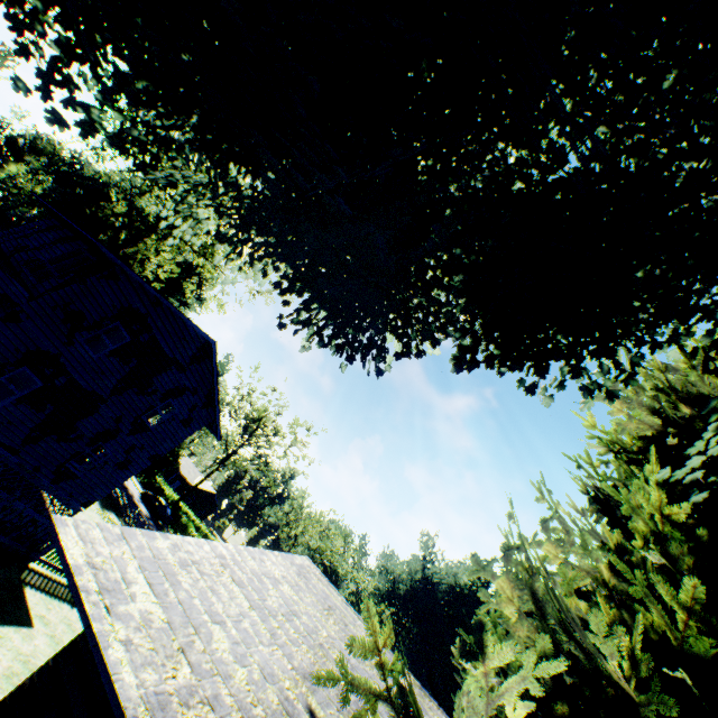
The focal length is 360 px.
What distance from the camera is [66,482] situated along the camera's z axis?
16.7 m

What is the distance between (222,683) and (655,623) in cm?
551

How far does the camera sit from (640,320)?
7.07m

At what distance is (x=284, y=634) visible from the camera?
551 centimetres

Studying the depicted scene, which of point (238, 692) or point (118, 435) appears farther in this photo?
point (118, 435)

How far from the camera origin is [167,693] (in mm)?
3256

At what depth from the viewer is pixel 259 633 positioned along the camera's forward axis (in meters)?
5.07

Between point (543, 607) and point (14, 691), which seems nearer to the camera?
point (14, 691)

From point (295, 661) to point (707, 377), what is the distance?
10033mm

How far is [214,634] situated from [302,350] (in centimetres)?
490

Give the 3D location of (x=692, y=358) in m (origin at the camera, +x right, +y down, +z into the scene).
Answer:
(7.12, -0.01, 7.66)

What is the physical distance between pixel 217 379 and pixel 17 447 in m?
8.31

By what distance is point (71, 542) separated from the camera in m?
4.01

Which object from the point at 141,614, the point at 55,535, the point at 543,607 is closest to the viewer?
the point at 141,614

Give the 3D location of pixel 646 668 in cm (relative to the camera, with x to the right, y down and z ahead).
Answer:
(327, 351, 408)

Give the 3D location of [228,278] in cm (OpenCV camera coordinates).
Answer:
(-521, -320, 1432)

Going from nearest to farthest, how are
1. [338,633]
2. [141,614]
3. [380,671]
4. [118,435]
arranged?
1. [141,614]
2. [380,671]
3. [338,633]
4. [118,435]

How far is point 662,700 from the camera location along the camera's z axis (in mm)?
3738

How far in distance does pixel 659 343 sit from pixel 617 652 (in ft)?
15.7

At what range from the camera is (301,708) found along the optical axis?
4.35 m

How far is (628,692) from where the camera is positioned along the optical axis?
13.9 ft

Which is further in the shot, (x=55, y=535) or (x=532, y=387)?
(x=532, y=387)

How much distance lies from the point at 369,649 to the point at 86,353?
15833mm
